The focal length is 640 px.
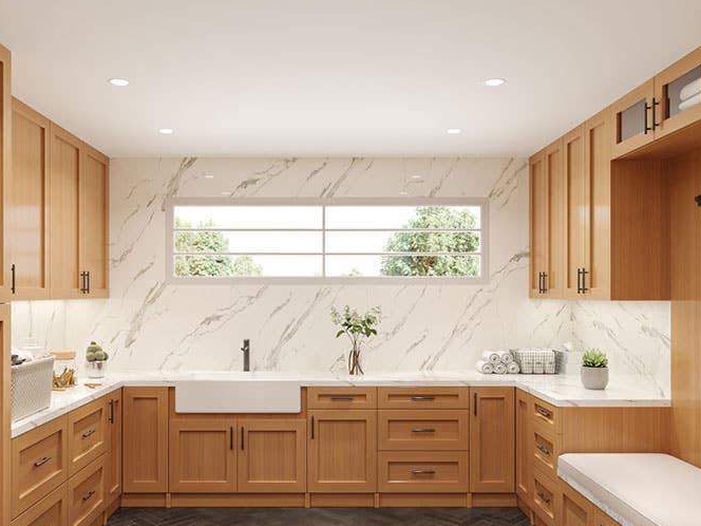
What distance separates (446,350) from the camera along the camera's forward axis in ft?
16.3

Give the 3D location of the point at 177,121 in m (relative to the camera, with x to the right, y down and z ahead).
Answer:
(-1.06, -0.86, 3.90)

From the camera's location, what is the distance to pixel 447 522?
406cm

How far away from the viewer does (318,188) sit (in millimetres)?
5014

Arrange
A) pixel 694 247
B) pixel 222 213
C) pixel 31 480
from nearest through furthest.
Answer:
pixel 31 480 → pixel 694 247 → pixel 222 213

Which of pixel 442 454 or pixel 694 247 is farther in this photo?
pixel 442 454

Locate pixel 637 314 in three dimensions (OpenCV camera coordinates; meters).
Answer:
(1.79, 0.33, 4.09)

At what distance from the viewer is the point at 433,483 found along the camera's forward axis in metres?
4.32

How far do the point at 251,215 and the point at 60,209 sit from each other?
148 centimetres

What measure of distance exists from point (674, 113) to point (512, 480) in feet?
8.35

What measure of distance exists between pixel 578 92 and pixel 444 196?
172cm

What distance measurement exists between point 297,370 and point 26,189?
7.59ft

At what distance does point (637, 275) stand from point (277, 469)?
256 centimetres

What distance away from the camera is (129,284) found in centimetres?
487

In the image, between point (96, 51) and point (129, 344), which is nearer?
point (96, 51)

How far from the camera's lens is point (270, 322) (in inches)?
194

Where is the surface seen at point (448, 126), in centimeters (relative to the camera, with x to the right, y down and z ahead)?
(61, -85, 408)

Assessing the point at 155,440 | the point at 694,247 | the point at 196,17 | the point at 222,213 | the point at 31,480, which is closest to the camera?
the point at 196,17

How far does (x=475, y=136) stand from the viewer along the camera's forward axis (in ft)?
14.3

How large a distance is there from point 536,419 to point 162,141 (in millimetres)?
3081

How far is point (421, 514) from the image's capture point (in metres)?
4.19

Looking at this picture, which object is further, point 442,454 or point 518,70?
point 442,454

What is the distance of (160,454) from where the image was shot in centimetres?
422
